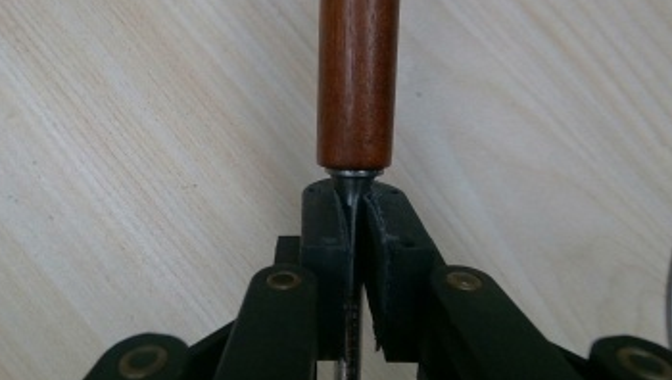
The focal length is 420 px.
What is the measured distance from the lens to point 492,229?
0.478 ft

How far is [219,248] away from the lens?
137mm

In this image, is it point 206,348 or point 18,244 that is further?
point 18,244

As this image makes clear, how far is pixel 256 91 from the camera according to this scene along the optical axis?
14.0cm

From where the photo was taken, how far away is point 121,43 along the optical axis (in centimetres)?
13.7

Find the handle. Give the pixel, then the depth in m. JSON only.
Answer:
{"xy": [360, 58], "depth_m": 0.084}

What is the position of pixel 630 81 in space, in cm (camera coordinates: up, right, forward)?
(3.9, 10.5, 15.4)

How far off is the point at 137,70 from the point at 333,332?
4.38 inches

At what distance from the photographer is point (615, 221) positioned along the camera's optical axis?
0.150m

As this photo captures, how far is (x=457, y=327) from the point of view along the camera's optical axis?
0.201ft

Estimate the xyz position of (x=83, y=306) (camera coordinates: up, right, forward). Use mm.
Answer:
(-38, -82, 131)

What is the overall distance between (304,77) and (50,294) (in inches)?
4.33

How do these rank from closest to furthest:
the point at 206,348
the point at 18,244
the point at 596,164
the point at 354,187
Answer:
1. the point at 206,348
2. the point at 354,187
3. the point at 18,244
4. the point at 596,164

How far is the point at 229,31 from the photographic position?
0.141 m

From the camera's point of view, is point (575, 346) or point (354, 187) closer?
point (354, 187)

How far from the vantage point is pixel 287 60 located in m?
0.142

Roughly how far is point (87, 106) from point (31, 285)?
0.201ft

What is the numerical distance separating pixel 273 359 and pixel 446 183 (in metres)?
0.105
